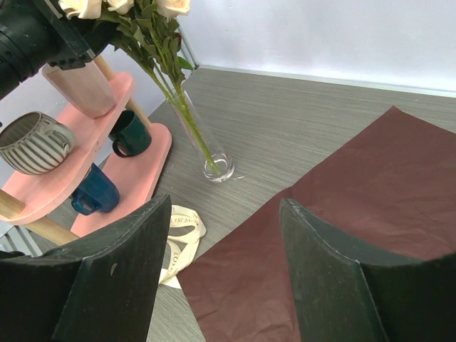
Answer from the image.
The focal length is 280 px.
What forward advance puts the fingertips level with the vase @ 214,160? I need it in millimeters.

303 mm ahead.

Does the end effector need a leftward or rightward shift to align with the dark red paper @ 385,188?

Pretty sure it's right.

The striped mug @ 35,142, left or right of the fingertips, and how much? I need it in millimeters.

From here, 296 mm to the left.

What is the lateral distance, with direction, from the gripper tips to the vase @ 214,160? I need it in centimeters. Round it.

My estimate is 3 cm to the left.

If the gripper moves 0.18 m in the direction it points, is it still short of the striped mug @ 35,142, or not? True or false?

True.

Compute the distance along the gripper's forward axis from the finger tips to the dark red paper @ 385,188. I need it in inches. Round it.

7 in in the pointing direction.

